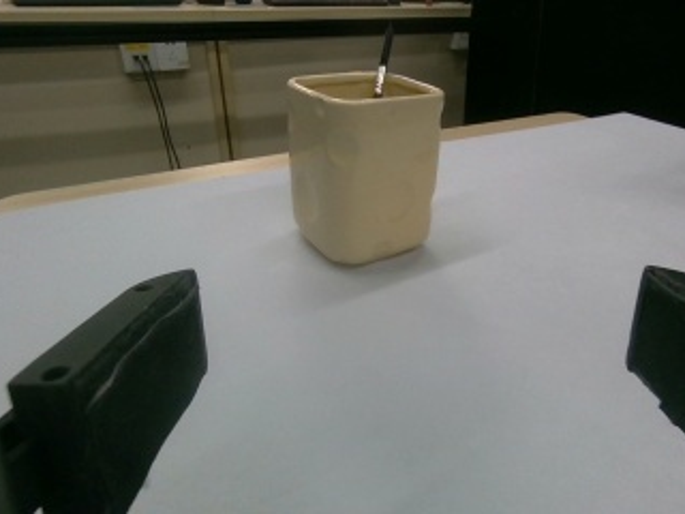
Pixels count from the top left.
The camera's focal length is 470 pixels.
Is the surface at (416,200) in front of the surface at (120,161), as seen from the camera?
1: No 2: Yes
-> 2
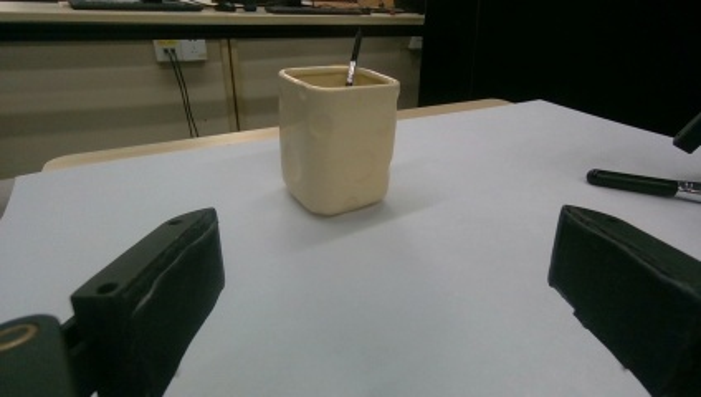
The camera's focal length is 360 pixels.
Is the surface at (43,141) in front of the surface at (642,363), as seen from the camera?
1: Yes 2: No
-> 2
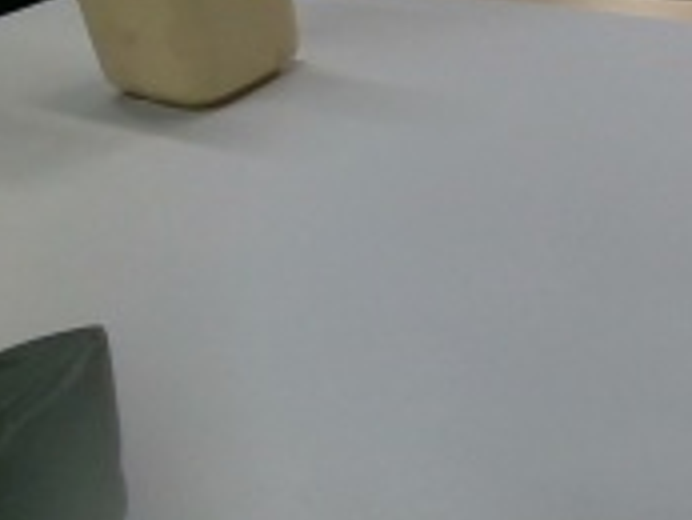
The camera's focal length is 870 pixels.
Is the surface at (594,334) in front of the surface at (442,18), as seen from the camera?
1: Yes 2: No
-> 1
